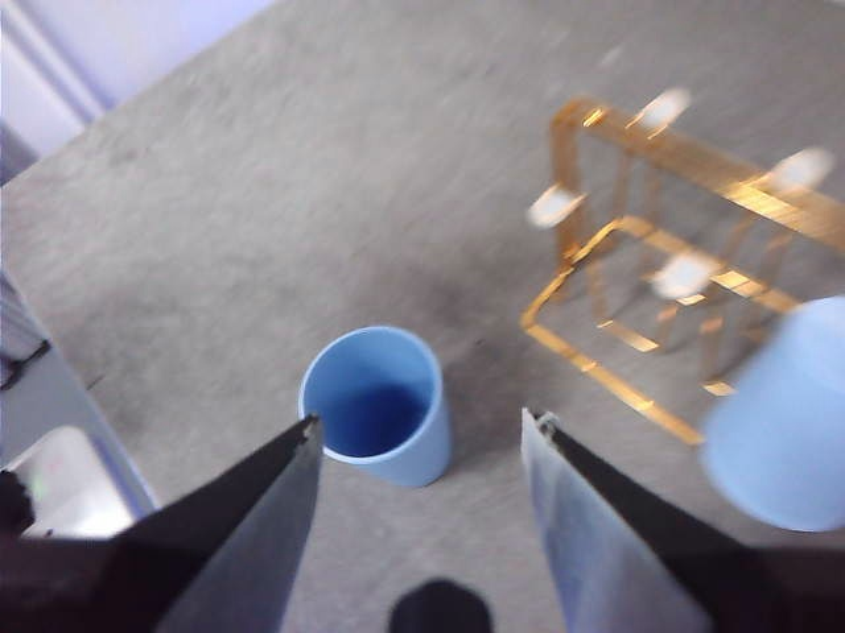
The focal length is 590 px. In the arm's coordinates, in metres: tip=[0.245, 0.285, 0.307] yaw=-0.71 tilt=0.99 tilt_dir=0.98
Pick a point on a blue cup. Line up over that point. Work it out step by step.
Blue cup: pixel (374, 385)
Spot straight below the gripper: below the picture
Offset right in the picture: about -0.078 m
Offset up in the picture: about 0.141 m
Picture right, in the arm's axes = (cos(yaw), sin(yaw)) = (cos(-0.71), sin(-0.71)) = (0.758, -0.652)
Picture up, in the arm's axes = (-sin(yaw), cos(yaw)) = (0.652, 0.758)
Move = offset right * picture right + offset up * picture up = -0.078 * (0.758, -0.652) + 0.141 * (0.652, 0.758) = (0.033, 0.158) m
Target = tip + move = (0.245, 0.285) + (0.033, 0.158) = (0.278, 0.443) m
Distance to move = sqrt(0.033^2 + 0.158^2) = 0.161 m
Lined up before moving (within 0.02 m)? 0.161 >= 0.02, so no
